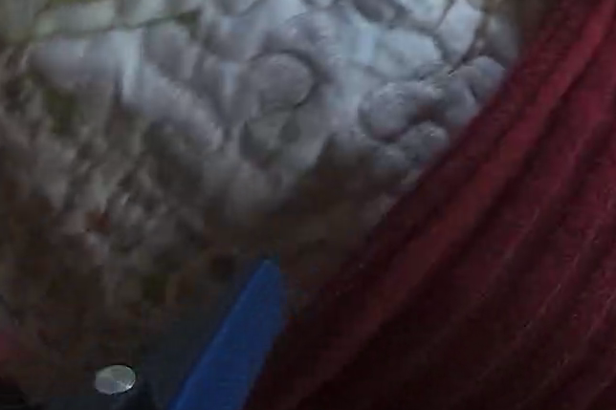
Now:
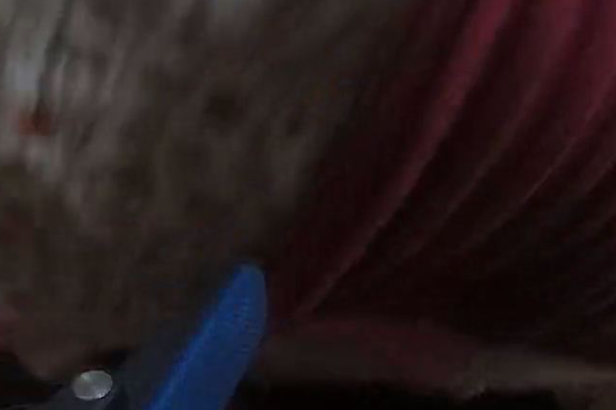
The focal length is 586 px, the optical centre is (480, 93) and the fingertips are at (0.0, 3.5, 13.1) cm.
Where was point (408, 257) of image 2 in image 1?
out of view
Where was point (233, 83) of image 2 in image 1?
[233, 253]
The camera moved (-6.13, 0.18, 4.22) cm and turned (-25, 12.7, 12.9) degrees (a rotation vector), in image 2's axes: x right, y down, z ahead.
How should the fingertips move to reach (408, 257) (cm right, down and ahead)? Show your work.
Same point in image 1: out of view, so can't triangulate
Estimated depth ~ 19.7 cm
Right of the camera ~ -2.5 cm
Down from the camera ~ 5.7 cm
Offset = (right, down, depth) - fingertips = (-2.5, 5.7, 19.7) - (0.0, 3.5, 13.1) = (-2.5, 2.2, 6.6) cm
Is that point where the fingertips would close? no
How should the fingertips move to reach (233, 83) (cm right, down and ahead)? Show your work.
Same point in image 1: (233, 253)
Lens distortion: noticeable, but triangulation still works here
With the camera's turn undone = (233, 253) rotated by (25, -12.7, -12.9) degrees = (95, 68)
Parallax in x = 95 - 233 = -138 px
Pixels from centre = 95 - 480 = -385 px
Depth = (focal length * move right - pixels from centre * move ahead) / parallax = (586 * (-6.13) - (-385) * 4.22) / (-138) = (-3592.18 - (-1624.7)) / (-138) = -1967.48 / (-138) = 14.3 cm
Right of the camera ~ -6.4 cm
Down from the camera ~ -0.3 cm
Offset = (right, down, depth) - fingertips = (-6.4, -0.3, 14.3) - (0.0, 3.5, 13.1) = (-6.4, -3.8, 1.2) cm
Is that point where the fingertips would close? no
